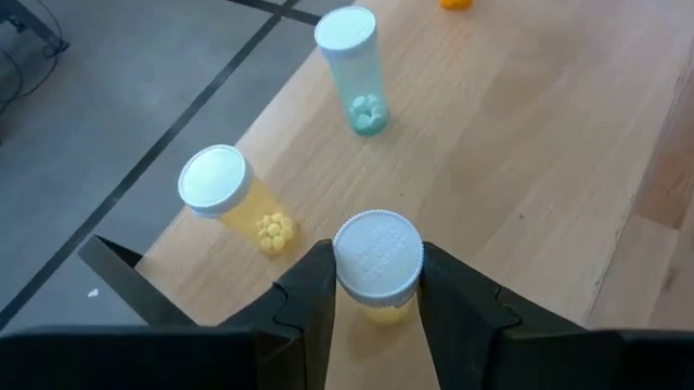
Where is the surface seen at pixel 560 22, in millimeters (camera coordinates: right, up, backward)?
(122, 102, -201)

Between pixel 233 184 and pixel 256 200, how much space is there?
0.62 inches

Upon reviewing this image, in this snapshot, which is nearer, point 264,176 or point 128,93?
point 264,176

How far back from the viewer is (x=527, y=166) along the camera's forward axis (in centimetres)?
16.6

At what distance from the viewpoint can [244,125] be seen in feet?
5.154

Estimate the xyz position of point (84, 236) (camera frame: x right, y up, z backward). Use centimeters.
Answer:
(-114.2, -16.8, -149.8)

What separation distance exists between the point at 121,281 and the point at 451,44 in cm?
21.4

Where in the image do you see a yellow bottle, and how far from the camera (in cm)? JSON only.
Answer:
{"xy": [233, 200], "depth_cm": 12.5}

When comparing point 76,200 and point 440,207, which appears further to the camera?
point 76,200

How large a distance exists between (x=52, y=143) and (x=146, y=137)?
0.586 m

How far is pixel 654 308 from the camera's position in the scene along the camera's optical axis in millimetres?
254

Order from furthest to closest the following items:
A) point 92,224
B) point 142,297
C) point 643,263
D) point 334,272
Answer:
point 92,224 > point 643,263 > point 142,297 > point 334,272

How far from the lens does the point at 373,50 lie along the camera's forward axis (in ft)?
0.503

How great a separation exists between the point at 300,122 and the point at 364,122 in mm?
42

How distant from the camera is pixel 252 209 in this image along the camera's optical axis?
0.455 ft

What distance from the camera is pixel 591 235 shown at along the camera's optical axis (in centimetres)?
14.7

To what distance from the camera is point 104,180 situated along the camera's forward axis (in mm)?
1616

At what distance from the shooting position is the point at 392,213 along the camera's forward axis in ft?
0.337
